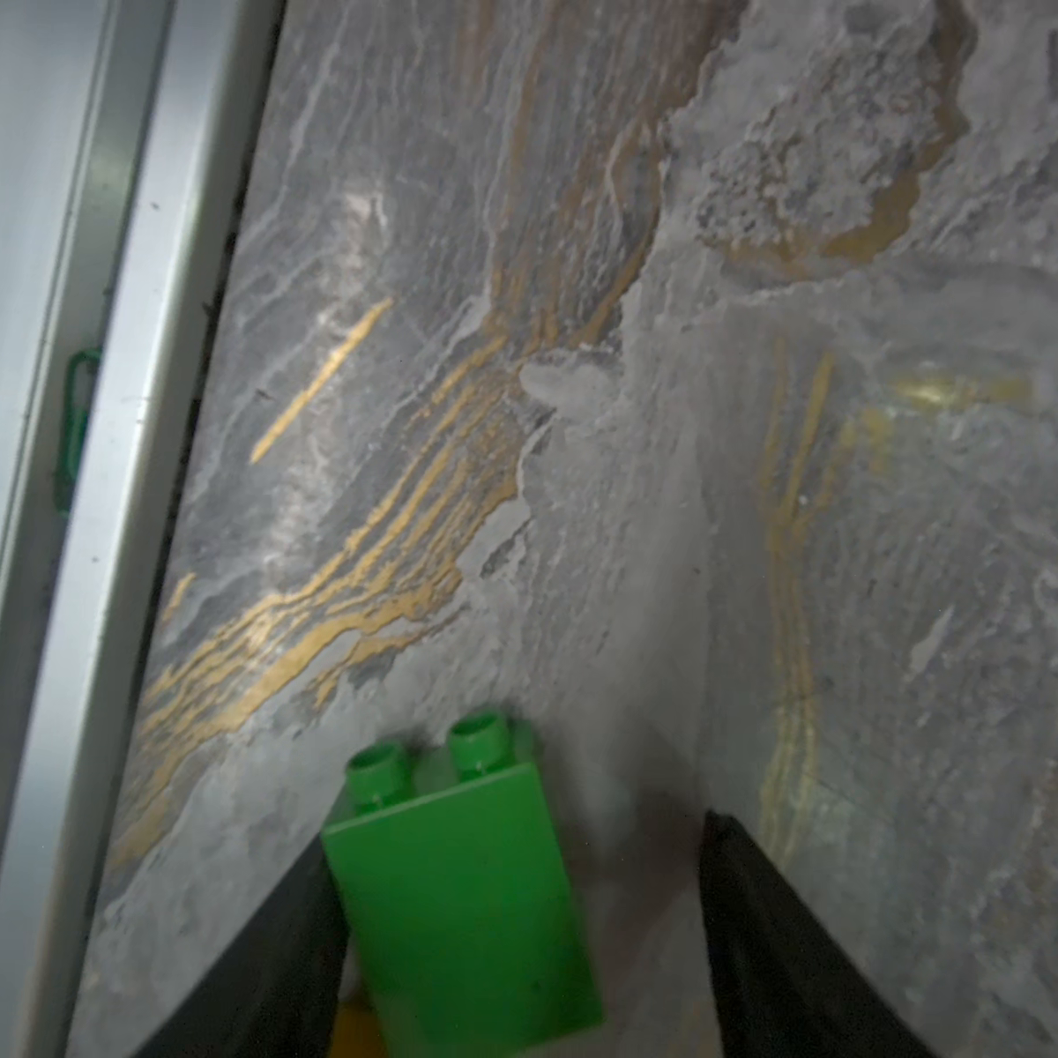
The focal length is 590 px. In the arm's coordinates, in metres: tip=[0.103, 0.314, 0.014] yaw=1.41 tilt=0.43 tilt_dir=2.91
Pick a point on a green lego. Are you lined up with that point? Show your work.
Green lego: at (438, 831)
Where the gripper would land: (513, 857)
Offset right in the image: about -0.010 m
Offset up in the image: about 0.013 m
Image right, in the arm's axes = (cos(yaw), sin(yaw)) = (cos(1.41), sin(1.41)) = (0.160, 0.987)
Image up, in the arm's axes = (-sin(yaw), cos(yaw)) = (-0.987, 0.160)
Move = offset right * image right + offset up * image up = -0.010 * (0.160, 0.987) + 0.013 * (-0.987, 0.160) = (-0.014, -0.008) m
Goal = tip + move = (0.103, 0.314) + (-0.014, -0.008) = (0.089, 0.306) m
Length of the move = sqrt((-0.014)^2 + (-0.008)^2) = 0.016 m
Lined up (within 0.02 m)? 0.016 < 0.02, so yes
